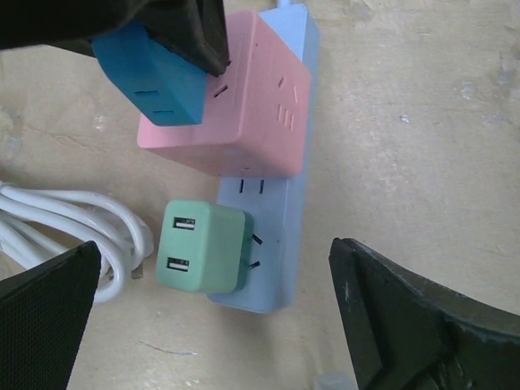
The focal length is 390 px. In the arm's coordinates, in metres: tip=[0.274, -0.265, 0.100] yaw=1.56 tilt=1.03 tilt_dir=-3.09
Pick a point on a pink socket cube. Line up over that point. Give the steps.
Pink socket cube: pixel (244, 142)
Going straight down, the gripper lands at: (226, 246)
Error right in the image ≈ 0.011 m
Error up in the image ≈ 0.039 m
Image right, in the arm's axes = (cos(yaw), sin(yaw)) = (cos(1.56), sin(1.56)) = (0.011, 1.000)
Image up, in the arm's axes = (-sin(yaw), cos(yaw)) = (-1.000, 0.011)
Move = error right × image right + error up × image up = 0.011 × (0.011, 1.000) + 0.039 × (-1.000, 0.011) = (-0.039, 0.011) m
Goal = tip + move = (0.274, -0.265) + (-0.039, 0.011) = (0.235, -0.254) m
Length of the move = √((-0.039)² + 0.011²) = 0.041 m
Lined up before the move (within 0.02 m)? 0.041 ≥ 0.02, so no
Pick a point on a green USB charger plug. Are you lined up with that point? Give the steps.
Green USB charger plug: pixel (208, 228)
Going straight down, the gripper lands at: (226, 246)
Error right in the image ≈ -0.007 m
Error up in the image ≈ 0.007 m
Image right, in the arm's axes = (cos(yaw), sin(yaw)) = (cos(1.56), sin(1.56)) = (0.011, 1.000)
Image up, in the arm's axes = (-sin(yaw), cos(yaw)) = (-1.000, 0.011)
Move = error right × image right + error up × image up = -0.007 × (0.011, 1.000) + 0.007 × (-1.000, 0.011) = (-0.007, -0.007) m
Goal = tip + move = (0.274, -0.265) + (-0.007, -0.007) = (0.267, -0.272) m
Length of the move = √((-0.007)² + (-0.007)²) = 0.010 m
Lined up (within 0.02 m)? 0.010 < 0.02, so yes
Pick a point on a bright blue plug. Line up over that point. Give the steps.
Bright blue plug: pixel (157, 80)
Going straight down, the gripper lands at: (226, 246)
Error right in the image ≈ -0.011 m
Error up in the image ≈ 0.045 m
Image right, in the arm's axes = (cos(yaw), sin(yaw)) = (cos(1.56), sin(1.56)) = (0.011, 1.000)
Image up, in the arm's axes = (-sin(yaw), cos(yaw)) = (-1.000, 0.011)
Move = error right × image right + error up × image up = -0.011 × (0.011, 1.000) + 0.045 × (-1.000, 0.011) = (-0.045, -0.011) m
Goal = tip + move = (0.274, -0.265) + (-0.045, -0.011) = (0.229, -0.276) m
Length of the move = √((-0.045)² + (-0.011)²) = 0.046 m
Lined up before the move (within 0.02 m)? 0.046 ≥ 0.02, so no
